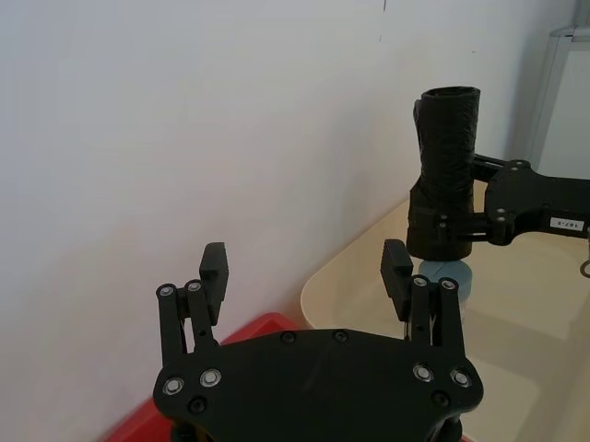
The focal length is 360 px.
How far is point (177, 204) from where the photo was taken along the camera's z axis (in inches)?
10.04

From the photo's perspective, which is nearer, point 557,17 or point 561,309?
point 561,309

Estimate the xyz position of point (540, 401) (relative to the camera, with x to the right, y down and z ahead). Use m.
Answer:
(0.219, 0.159, 0.319)

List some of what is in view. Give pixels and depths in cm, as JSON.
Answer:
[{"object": "roll", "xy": [447, 175], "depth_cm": 27.5}]

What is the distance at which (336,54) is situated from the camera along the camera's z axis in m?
0.296

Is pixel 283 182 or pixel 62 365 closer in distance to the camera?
pixel 62 365

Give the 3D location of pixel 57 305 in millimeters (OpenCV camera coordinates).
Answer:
(-140, 49, 213)

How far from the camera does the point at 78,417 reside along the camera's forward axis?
0.791 feet

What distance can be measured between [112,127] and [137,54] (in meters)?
0.042

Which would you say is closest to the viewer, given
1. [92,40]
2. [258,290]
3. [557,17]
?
[92,40]

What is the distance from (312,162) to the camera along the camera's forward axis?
1.118 feet

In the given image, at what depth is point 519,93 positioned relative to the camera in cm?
65.7

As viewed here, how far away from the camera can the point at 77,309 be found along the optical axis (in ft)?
0.731

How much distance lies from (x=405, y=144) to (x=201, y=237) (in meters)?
0.283

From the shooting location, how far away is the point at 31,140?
0.179 m

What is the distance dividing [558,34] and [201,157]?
0.686 metres

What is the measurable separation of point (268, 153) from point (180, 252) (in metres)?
0.106

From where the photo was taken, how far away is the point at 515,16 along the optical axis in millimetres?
504
